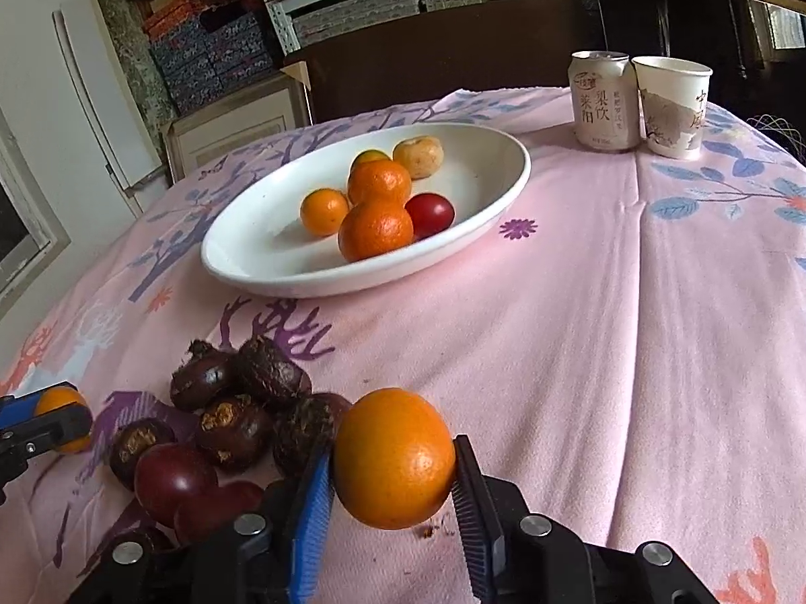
Q: To focus on the orange fruit at <393, 462> instead of the red fruit at <173, 471>, should a photographer set the lens nearer or farther? Answer in JSON.
A: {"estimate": "nearer"}
Q: Which border of the image, right or left, is farther from the red fruit at <173, 471>? Answer in JSON.
A: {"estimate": "right"}
Q: Dragging both straight at the camera, does the red fruit at <173, 471> reach it after the paper cup at <673, 86>? Answer in JSON.
A: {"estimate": "no"}
Q: Which way should a wrist camera swing, left or right, to re-center its view from the red fruit at <173, 471> to the orange fruit at <393, 462>? Answer in JSON.
A: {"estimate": "right"}
Q: Would sliding the paper cup at <673, 86> a little leftward in the image bring it nearer to the orange fruit at <393, 462>? Answer in JSON.
A: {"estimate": "yes"}
Q: Suppose a sheet of paper hides the photo's left half. Would most of the paper cup at <673, 86> be hidden? Answer in JSON.
A: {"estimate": "no"}
